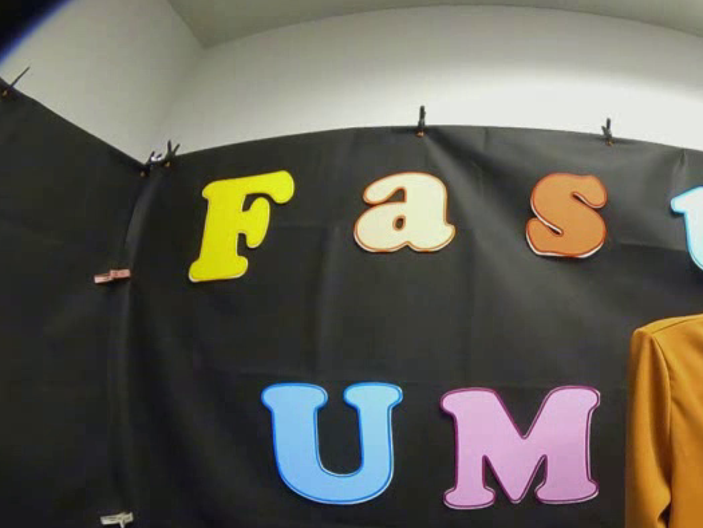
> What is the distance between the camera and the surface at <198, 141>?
Estimated at 1325 mm.
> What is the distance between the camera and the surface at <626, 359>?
Estimated at 821 mm.
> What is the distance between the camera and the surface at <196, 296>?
Estimated at 1051 mm.
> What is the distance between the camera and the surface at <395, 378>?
Estimated at 918 mm.
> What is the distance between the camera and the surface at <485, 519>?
Estimated at 766 mm.
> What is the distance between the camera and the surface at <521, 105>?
Estimated at 1164 mm.
